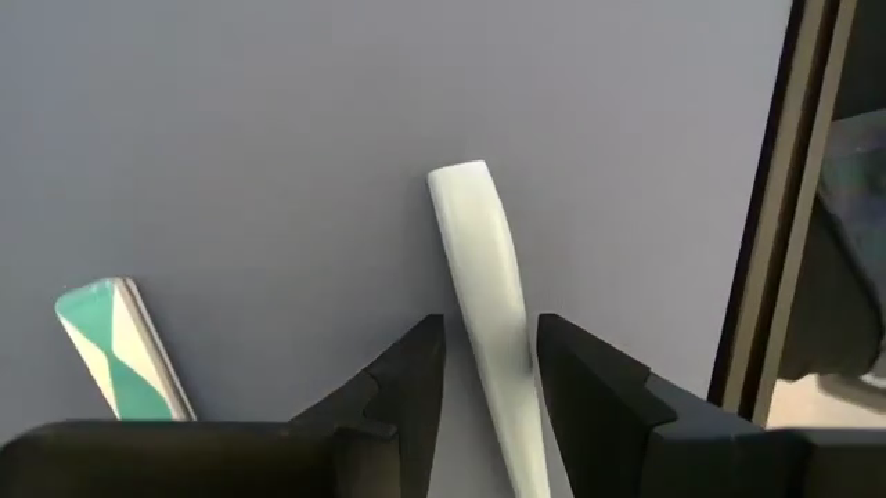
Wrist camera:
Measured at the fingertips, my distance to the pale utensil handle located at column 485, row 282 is 0.015 m.
